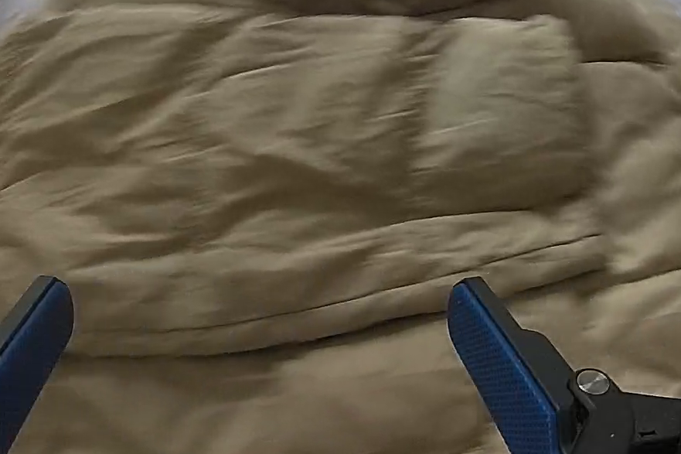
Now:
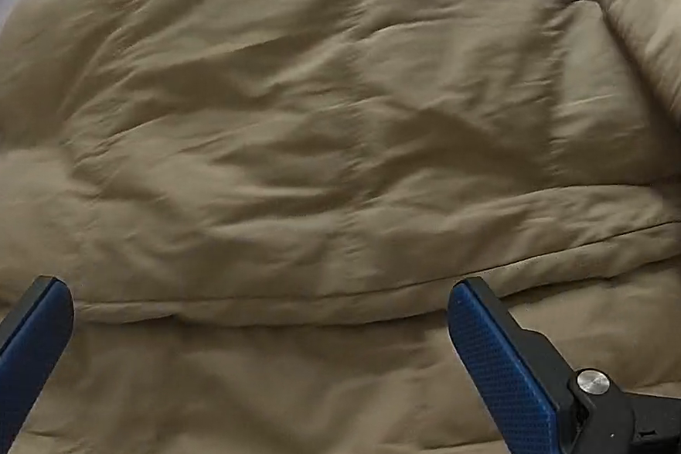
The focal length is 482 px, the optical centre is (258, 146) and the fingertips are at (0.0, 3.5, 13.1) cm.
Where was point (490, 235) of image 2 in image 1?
[331, 272]
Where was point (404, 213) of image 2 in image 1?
[242, 254]
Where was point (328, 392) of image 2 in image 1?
[185, 417]
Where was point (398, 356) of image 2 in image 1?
[246, 385]
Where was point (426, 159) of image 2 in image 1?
[268, 201]
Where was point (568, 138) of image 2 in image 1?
[432, 169]
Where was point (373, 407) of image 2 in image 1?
[227, 432]
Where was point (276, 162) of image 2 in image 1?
[122, 211]
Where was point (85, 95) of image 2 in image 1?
out of view
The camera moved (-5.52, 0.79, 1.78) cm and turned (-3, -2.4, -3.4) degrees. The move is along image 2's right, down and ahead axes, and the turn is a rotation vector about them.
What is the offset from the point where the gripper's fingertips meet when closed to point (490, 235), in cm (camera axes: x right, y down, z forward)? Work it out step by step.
Same point in image 1: (331, 272)
Lens distortion: too large to triangulate
Depth ~ 16.8 cm
Right of the camera ~ 8.9 cm
Down from the camera ~ 3.4 cm
From the fingertips = (right, down, depth) - fingertips = (8.9, 3.4, 16.8) - (0.0, 3.5, 13.1) = (8.9, -0.1, 3.7) cm
Between the fingers? no
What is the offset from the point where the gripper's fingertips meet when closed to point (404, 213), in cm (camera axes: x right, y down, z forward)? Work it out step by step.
Same point in image 1: (242, 254)
Lens distortion: small
With the camera's turn undone = (242, 254) rotated by (3, 2.4, 3.4) degrees = (257, 227)
Shift in x = 257 - 404 = -147 px
Pixels from centre = 257 - 258 = -1 px
Depth = (focal length * move right - pixels from centre * move ahead) / shift = (482 * (-5.52) - (-1) * 1.78) / (-147) = (-2660.64 - (-1.78)) / (-147) = -2658.86 / (-147) = 18.1 cm
Right of the camera ~ 5.7 cm
Down from the camera ~ 2.6 cm
From the fingertips = (right, down, depth) - fingertips = (5.7, 2.6, 18.1) - (0.0, 3.5, 13.1) = (5.7, -0.9, 5.0) cm
Between the fingers? no
